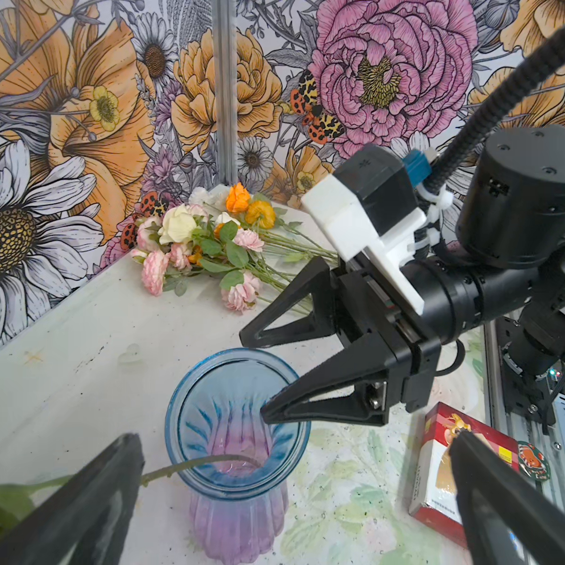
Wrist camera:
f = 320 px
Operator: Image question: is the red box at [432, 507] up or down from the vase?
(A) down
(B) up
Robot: A
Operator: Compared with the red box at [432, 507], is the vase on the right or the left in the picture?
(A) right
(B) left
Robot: B
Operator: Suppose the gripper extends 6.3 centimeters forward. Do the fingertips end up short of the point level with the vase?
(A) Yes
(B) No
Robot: A
